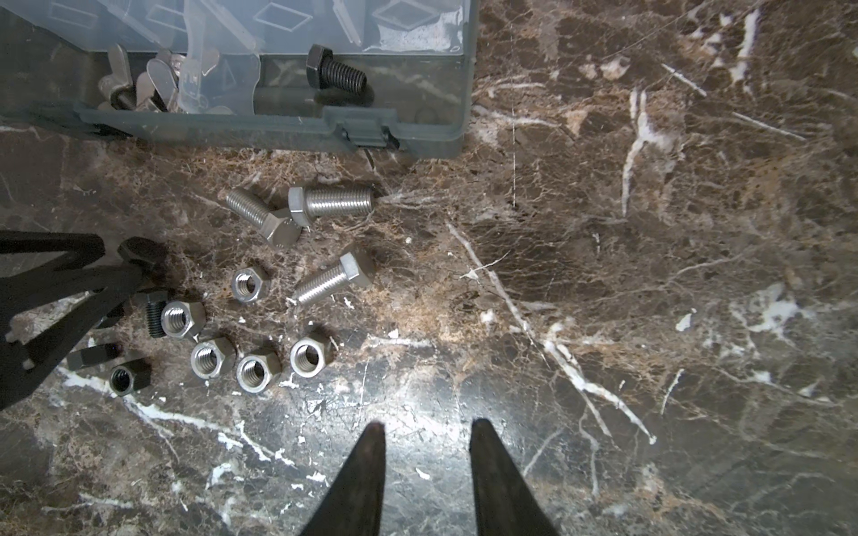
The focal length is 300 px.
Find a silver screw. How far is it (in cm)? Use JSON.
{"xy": [355, 270], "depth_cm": 17.8}
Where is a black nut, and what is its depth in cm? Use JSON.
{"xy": [129, 374], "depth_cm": 21.2}
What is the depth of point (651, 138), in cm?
18.0
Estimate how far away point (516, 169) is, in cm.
19.1
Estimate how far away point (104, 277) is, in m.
0.18
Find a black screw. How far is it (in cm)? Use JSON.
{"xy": [329, 73], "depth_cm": 18.7}
